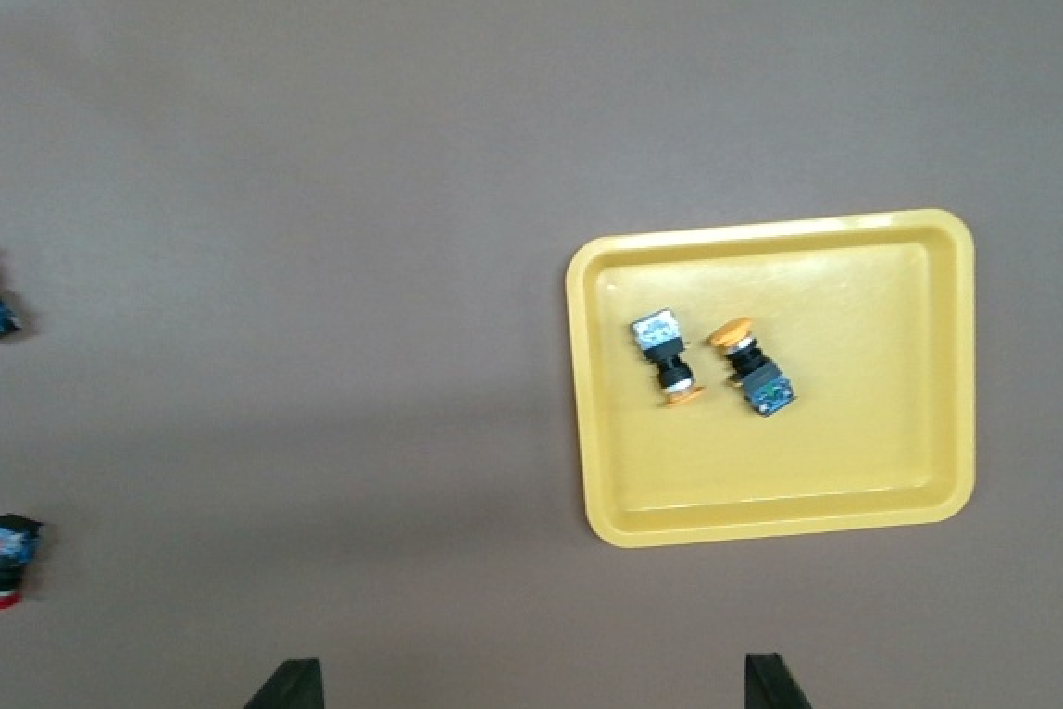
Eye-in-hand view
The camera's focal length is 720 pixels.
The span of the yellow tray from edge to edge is 13.2 in.
